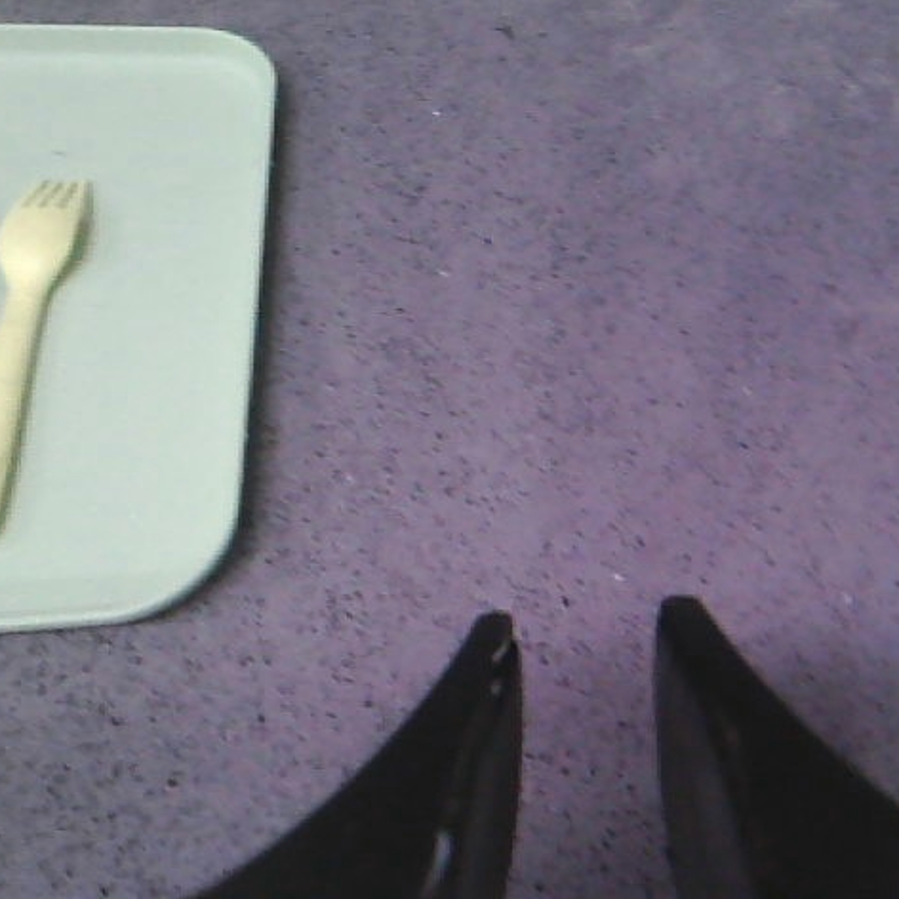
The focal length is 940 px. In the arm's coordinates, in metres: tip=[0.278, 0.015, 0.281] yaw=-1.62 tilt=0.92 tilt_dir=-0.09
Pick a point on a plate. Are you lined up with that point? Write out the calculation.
Plate: pixel (120, 517)
Where the gripper would land if lowered straight down: (568, 864)
Gap right in the image ≈ -0.141 m
Gap up in the image ≈ 0.100 m
Image right, in the arm's axes = (cos(yaw), sin(yaw)) = (cos(-1.62), sin(-1.62)) = (-0.049, -0.999)
Image up, in the arm's axes = (-sin(yaw), cos(yaw)) = (0.999, -0.049)
Move = gap right × image right + gap up × image up = -0.141 × (-0.049, -0.999) + 0.100 × (0.999, -0.049) = (0.107, 0.136) m
New position = tip + move = (0.278, 0.015) + (0.107, 0.136) = (0.385, 0.151) m
Length of the move = √(0.107² + 0.136²) = 0.173 m
Lined up (within 0.02 m)? 0.173 ≥ 0.02, so no
